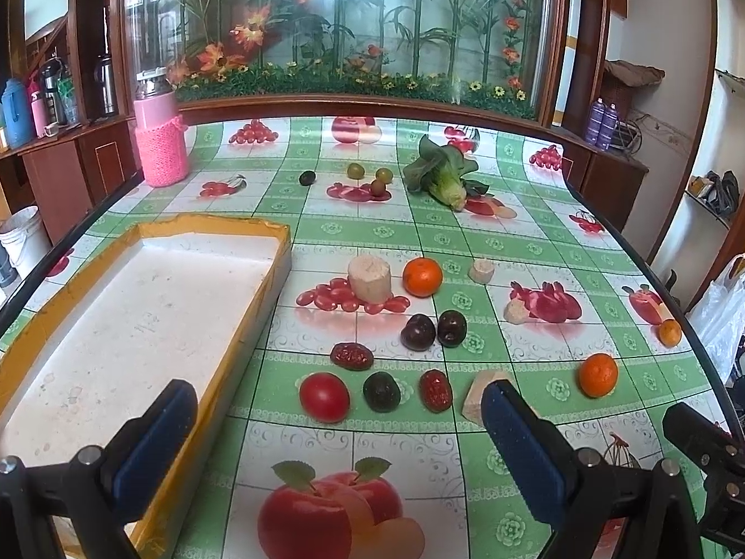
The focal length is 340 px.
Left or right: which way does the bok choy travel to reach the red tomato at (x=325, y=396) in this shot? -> left
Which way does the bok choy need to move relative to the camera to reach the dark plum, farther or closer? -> closer
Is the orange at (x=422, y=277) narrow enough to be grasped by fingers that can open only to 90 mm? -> yes
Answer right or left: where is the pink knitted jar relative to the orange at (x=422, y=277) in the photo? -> left
